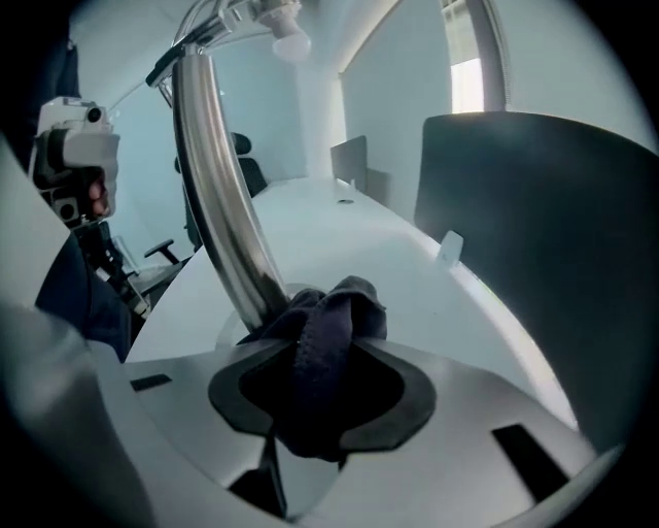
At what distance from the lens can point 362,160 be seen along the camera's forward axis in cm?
60.3

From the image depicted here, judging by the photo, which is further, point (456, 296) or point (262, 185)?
point (262, 185)

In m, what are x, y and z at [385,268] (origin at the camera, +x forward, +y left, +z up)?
(0.271, -0.105, -0.015)

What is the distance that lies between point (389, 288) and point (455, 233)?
163 mm

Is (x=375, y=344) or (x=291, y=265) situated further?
(x=291, y=265)

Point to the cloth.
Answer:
(332,328)

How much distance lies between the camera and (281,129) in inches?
48.56

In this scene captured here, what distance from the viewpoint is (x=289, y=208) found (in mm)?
603

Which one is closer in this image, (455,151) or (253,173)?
(455,151)

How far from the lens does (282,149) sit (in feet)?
4.407

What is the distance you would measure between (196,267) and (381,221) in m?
0.514

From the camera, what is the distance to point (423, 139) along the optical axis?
0.790ft

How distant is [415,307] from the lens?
0.647 ft

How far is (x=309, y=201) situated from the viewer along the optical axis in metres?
0.675

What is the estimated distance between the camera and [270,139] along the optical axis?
1.274 meters

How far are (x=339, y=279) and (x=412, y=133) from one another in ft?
2.181

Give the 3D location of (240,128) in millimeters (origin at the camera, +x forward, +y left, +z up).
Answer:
(1152, 881, 1331)

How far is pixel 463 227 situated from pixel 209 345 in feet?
1.400
